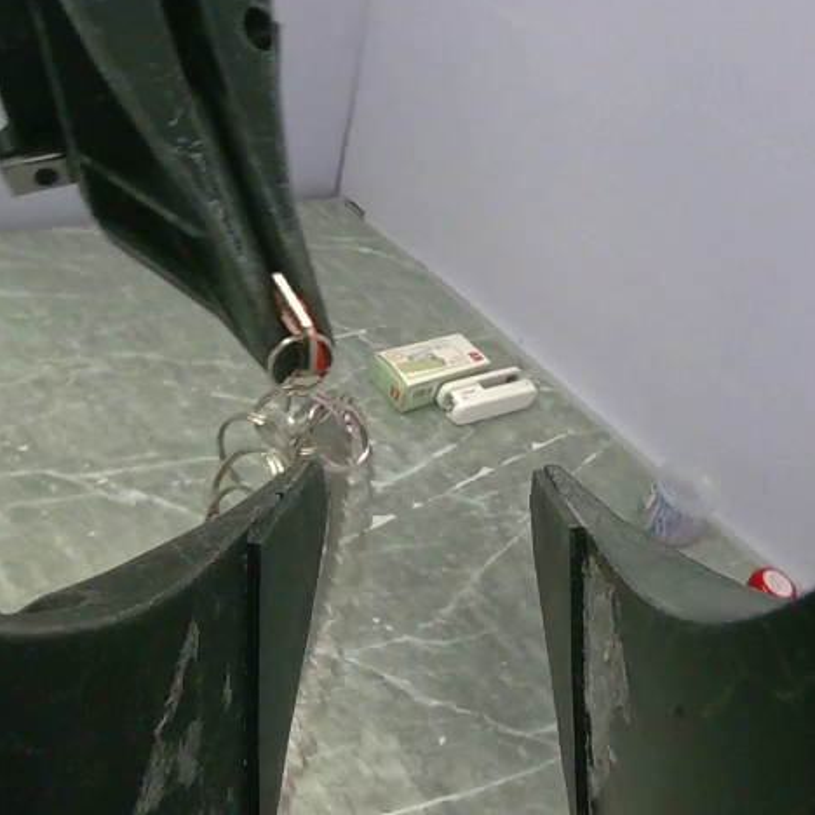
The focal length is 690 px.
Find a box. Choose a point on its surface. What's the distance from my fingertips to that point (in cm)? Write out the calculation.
Where the fingertips would meet: pixel (441, 469), depth ≈ 14.9 cm
Box: pixel (410, 371), depth ≈ 65.8 cm
Forward = object depth − fingertip depth = 65.8 − 14.9 = 50.9 cm
Right of the fingertips ≈ -4.0 cm
Down from the fingertips ≈ -3.6 cm
Distance = √(forward² + right² + down²) = √(50.9² + (-4.0)² + (-3.6)²) = 51.2 cm
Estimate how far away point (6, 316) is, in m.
0.62
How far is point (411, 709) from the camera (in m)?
0.45
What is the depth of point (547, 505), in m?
0.11
